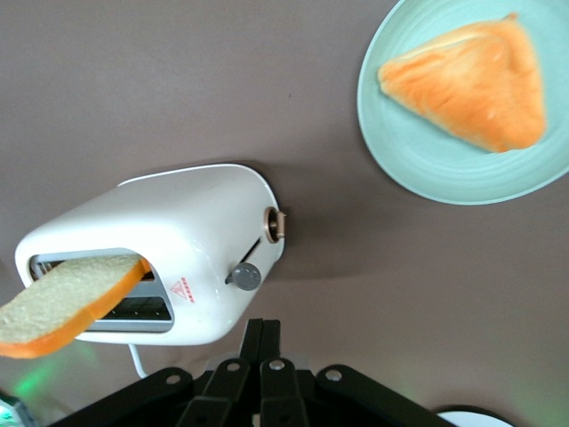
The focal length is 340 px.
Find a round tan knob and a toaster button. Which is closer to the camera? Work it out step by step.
Round tan knob: pixel (276, 224), depth ≈ 36.4 cm
Toaster button: pixel (243, 277), depth ≈ 27.0 cm
Depths: 27.0 < 36.4
Closer: toaster button
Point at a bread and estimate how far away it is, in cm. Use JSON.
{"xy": [67, 302], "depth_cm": 26.1}
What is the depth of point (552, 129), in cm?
28.9
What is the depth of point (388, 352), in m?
0.441
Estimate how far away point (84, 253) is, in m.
0.288
